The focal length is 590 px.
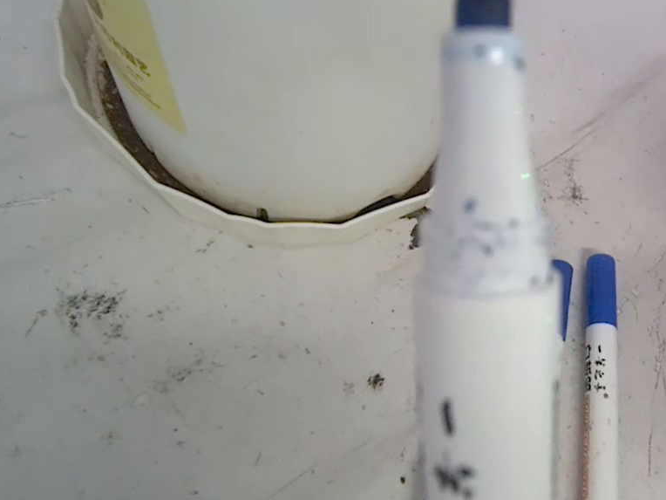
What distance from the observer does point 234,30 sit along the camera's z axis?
163 mm

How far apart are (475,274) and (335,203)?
0.612 feet

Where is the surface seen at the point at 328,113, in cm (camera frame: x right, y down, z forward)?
(0.1, -3.8, 18.8)

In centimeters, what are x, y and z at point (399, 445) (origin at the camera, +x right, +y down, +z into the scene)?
(2.5, 6.8, 21.5)

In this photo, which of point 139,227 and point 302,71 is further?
point 139,227

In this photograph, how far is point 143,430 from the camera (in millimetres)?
213

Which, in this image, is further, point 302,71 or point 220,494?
point 220,494

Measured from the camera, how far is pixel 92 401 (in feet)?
0.71

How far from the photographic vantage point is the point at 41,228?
0.24 metres

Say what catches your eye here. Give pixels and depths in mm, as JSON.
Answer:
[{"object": "white plant pot", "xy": [292, 67], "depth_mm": 171}]

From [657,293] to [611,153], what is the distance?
79mm

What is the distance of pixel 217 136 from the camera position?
207 mm

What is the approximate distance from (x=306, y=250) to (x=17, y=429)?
4.19 inches

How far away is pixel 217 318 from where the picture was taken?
0.766 ft

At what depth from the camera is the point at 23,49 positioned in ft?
0.92

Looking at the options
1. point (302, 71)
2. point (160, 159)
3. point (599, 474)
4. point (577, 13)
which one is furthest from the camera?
point (577, 13)

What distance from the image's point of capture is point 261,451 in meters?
0.21

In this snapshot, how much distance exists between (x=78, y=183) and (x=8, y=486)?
0.10 m
